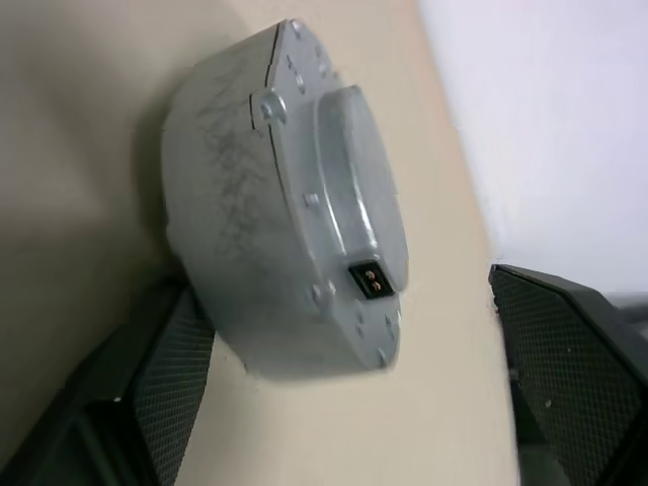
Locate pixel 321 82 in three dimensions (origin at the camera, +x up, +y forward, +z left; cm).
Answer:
(4.1, 10.1, 0.0)

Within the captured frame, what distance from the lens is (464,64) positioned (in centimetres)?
52.6

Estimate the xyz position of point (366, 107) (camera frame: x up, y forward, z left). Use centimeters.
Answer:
(3.6, 10.4, -1.2)

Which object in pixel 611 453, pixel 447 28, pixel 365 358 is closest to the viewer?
pixel 611 453

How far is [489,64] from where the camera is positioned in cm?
52.0

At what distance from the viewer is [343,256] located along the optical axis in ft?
0.269

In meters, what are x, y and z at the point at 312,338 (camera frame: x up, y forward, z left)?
(-0.019, 0.081, 0.002)

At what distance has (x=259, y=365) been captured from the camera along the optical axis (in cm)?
9.2

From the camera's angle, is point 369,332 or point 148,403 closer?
point 148,403

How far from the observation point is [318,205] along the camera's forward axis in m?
0.077

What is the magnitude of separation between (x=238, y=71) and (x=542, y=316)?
8.0 centimetres

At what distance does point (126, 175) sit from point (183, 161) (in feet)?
0.062

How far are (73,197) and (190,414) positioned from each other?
49mm

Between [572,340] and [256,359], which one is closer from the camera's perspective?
[572,340]

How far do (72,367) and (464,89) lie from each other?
0.584 m

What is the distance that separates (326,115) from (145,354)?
57 millimetres

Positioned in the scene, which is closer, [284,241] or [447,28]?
[284,241]

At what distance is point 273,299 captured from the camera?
0.077m

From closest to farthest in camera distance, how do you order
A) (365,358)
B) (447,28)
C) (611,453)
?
(611,453) → (365,358) → (447,28)

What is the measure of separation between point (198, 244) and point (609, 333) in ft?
0.240

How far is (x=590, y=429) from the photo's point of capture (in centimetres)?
6.6

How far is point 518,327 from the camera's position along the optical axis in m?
0.088

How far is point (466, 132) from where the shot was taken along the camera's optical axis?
1.936 ft
